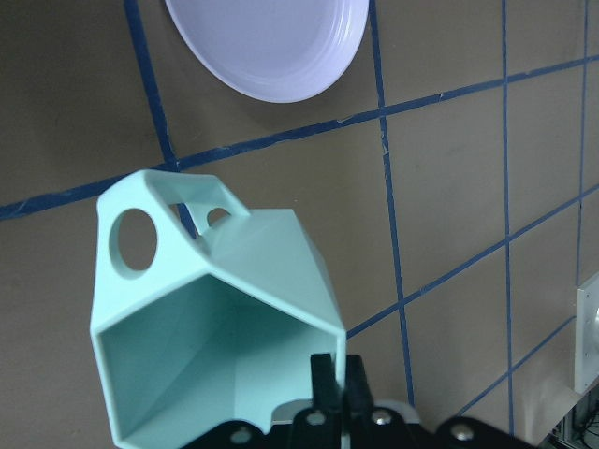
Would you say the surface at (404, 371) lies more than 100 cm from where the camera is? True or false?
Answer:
false
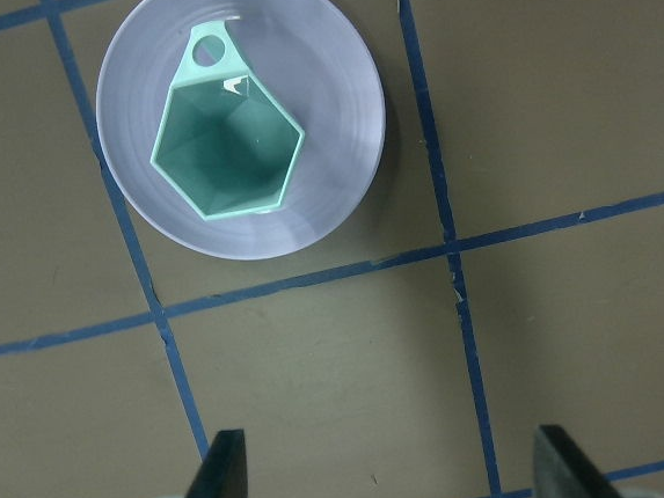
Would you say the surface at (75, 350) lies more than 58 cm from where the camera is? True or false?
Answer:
false
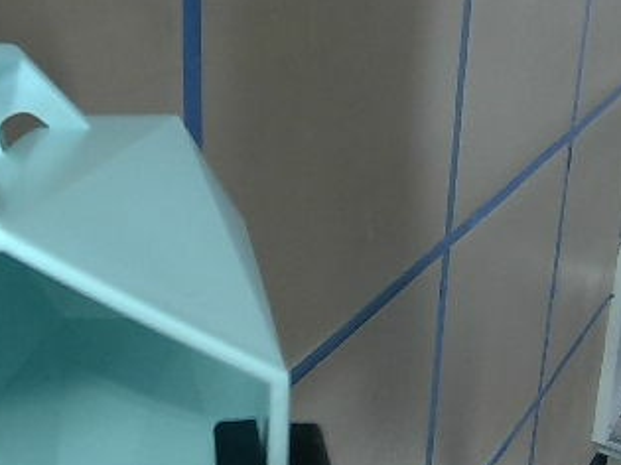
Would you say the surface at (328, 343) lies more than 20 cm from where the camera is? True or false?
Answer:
true
